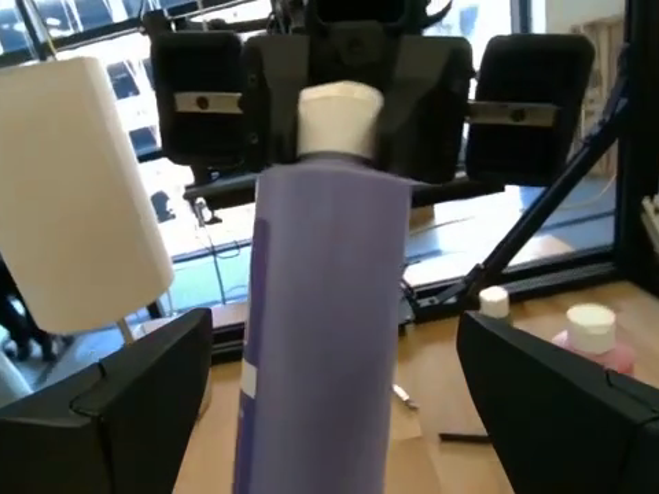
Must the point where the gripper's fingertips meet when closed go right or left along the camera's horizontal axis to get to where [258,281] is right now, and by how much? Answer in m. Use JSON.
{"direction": "left", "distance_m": 0.023}

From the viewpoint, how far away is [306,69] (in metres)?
0.18

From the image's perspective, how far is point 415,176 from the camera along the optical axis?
179 mm

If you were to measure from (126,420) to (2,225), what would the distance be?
0.43 metres

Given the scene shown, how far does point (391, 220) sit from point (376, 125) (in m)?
0.03

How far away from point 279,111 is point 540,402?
0.12 meters

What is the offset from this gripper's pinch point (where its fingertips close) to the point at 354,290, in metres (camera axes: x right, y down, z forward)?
(0.006, -0.008, 0.021)

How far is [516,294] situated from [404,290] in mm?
148

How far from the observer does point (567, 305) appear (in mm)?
594

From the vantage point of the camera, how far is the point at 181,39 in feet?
0.66

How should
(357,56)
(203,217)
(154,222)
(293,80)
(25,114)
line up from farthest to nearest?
(203,217), (154,222), (25,114), (357,56), (293,80)

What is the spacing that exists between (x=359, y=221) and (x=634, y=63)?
1.783ft

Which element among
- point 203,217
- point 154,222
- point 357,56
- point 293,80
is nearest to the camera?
point 293,80

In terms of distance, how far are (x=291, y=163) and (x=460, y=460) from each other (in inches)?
14.50

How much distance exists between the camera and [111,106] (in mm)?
407

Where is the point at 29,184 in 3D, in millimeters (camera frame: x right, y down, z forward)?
(-270, -56, 377)

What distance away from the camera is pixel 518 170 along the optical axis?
0.687 ft

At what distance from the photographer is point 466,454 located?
0.42 m

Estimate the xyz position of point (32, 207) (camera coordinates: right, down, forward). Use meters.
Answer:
(-0.273, -0.036, 0.385)

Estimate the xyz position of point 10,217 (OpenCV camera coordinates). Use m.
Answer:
(-0.297, -0.028, 0.387)

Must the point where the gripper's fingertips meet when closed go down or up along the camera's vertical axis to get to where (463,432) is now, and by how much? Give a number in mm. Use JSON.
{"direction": "down", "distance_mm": 160}

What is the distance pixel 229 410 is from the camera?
20.67 inches

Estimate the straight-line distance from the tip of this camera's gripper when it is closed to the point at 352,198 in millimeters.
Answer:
39

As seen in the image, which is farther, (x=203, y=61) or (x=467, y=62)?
(x=203, y=61)

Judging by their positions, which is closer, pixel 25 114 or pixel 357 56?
pixel 357 56

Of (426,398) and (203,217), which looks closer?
(426,398)

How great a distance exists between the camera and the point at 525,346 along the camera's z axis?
8.6 centimetres
